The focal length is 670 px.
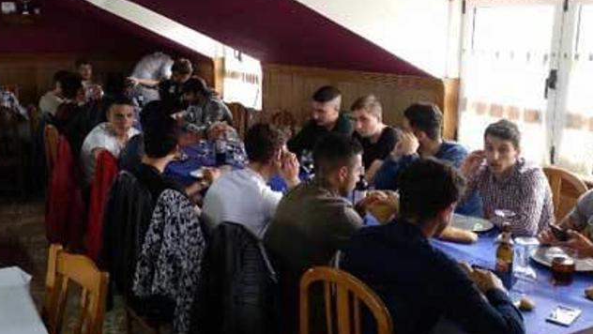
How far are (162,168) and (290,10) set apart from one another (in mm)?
1860

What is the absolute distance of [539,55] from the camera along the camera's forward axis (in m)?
3.90

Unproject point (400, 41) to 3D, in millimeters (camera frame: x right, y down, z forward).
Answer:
(669, -810, 4365)

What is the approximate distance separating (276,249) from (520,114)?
2.35 metres

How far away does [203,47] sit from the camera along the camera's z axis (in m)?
7.53

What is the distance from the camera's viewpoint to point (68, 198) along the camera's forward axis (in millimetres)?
3846

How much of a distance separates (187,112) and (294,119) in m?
0.91

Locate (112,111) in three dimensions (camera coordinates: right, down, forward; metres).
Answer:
(-1.09, -0.33, 3.91)

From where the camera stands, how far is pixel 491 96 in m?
4.24

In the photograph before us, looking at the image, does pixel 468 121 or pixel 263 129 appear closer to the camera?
pixel 263 129

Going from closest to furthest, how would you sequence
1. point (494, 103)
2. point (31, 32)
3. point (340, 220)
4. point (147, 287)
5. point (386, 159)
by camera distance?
point (340, 220) < point (147, 287) < point (386, 159) < point (494, 103) < point (31, 32)

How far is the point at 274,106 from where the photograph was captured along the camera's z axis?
6178mm

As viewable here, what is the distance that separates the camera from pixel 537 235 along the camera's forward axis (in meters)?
2.64

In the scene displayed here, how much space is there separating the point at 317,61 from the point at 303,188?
3.31m

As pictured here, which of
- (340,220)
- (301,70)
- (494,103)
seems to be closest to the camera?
(340,220)

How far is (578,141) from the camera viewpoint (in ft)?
12.2

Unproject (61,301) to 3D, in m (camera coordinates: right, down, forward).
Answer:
(-0.65, 0.37, 1.81)

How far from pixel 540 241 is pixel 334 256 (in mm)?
776

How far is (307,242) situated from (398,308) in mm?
542

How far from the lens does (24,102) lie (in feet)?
26.8

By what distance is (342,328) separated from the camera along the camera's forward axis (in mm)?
1713

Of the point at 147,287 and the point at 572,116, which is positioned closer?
the point at 147,287

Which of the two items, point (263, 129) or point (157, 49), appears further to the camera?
point (157, 49)
